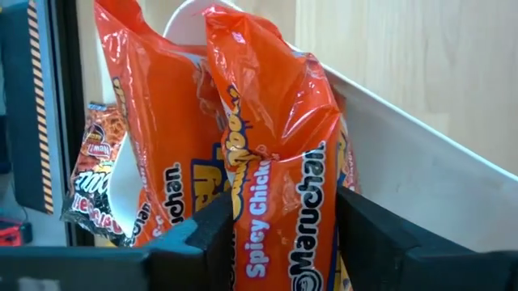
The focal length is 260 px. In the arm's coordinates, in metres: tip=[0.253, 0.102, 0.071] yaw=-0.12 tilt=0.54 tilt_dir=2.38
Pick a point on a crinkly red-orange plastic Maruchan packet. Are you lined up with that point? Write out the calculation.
Crinkly red-orange plastic Maruchan packet: pixel (275, 153)
Going straight down, the gripper lands at: (285, 193)
Offset right in the image ~ 0.005 m, ignoring height (the point only appears left of the landing spot because of the viewpoint)
Offset up in the image ~ 0.019 m
Image right, in the arm's axes = (cos(yaw), sin(yaw)) = (cos(-0.12), sin(-0.12)) = (0.993, -0.120)
Image up, in the arm's axes = (-sin(yaw), cos(yaw)) = (0.120, 0.993)
Move = offset right * image right + offset up * image up = 0.005 * (0.993, -0.120) + 0.019 * (0.120, 0.993) = (0.007, 0.018) m
New position = tip + move = (0.253, 0.102) + (0.007, 0.018) = (0.260, 0.120) m
Distance to move = sqrt(0.007**2 + 0.018**2) = 0.019 m
Lined up (within 0.02 m)? 0.019 < 0.02, so yes
